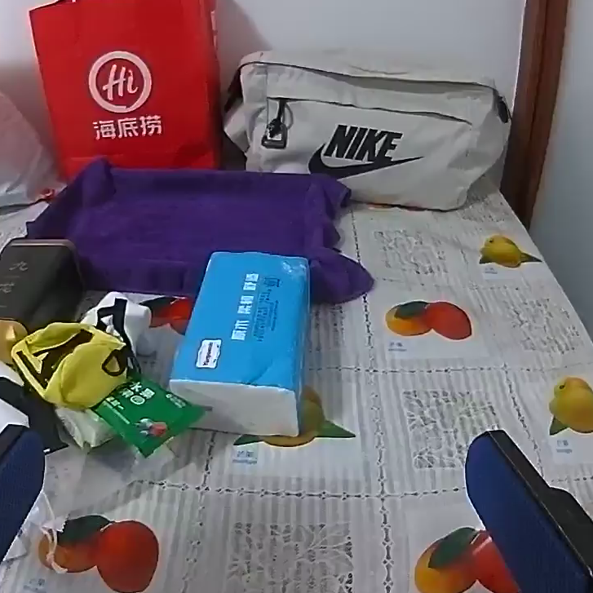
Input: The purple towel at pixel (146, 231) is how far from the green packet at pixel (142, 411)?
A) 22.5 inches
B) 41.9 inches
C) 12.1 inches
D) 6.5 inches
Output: C
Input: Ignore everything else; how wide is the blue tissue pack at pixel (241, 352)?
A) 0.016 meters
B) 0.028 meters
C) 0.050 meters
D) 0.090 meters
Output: D
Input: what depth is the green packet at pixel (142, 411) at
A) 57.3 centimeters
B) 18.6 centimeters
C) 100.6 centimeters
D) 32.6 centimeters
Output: D
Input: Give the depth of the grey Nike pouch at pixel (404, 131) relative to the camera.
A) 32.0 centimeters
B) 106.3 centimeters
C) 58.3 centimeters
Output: C
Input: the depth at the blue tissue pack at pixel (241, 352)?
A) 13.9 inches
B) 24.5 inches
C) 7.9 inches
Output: A
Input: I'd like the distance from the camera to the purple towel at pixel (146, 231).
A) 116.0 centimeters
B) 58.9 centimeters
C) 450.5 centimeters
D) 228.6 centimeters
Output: B
